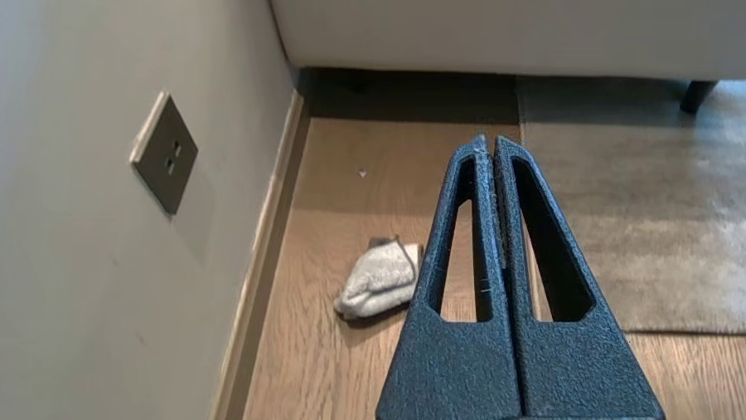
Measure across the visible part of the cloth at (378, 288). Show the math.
Physical span ~ 11.9 cm
Edge pixels: (364, 318), (401, 243)
Span in the image = sqrt((401 - 364)**2 + (318 - 243)**2) = 84 px
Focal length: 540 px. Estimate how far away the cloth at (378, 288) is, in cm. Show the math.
Distance from the camera = focal length * physical span / span in the image = 540 * 11.9 / 84 = 76.5 cm
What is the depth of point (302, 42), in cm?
85.7
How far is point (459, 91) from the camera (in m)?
1.081
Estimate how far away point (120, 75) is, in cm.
43.4
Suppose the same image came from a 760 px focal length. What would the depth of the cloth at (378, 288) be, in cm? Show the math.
Distance from the camera = focal length * physical span / span in the image = 760 * 11.9 / 84 = 107.7 cm
